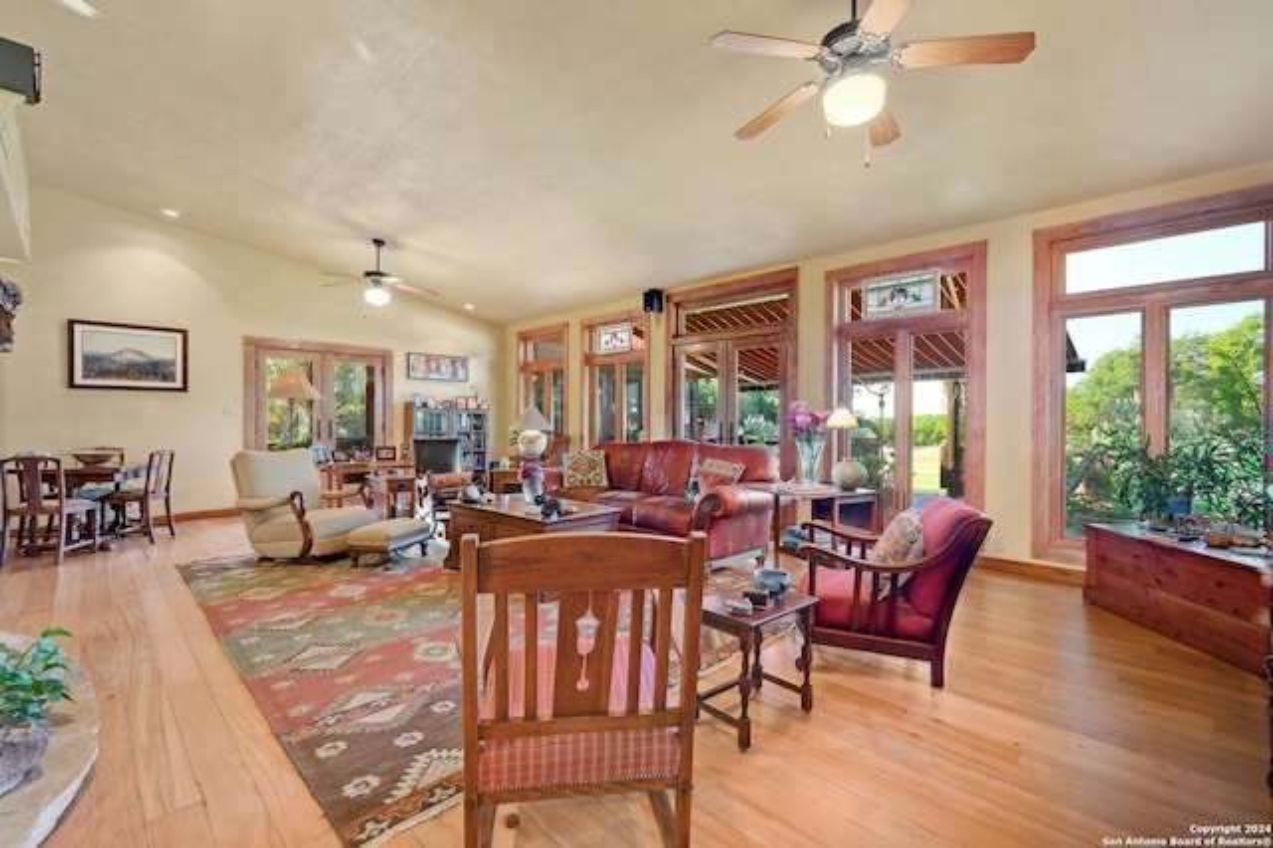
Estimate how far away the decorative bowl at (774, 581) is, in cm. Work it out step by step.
Opposite edges: (753, 581), (791, 581)
Actual span ≈ 16.2 cm
Span in pixels = 791 − 753 = 38 px
Focal length ≈ 560 px
Depth = focal length × actual span ÷ span in pixels = 560 × 16.2 ÷ 38 = 238.7 cm
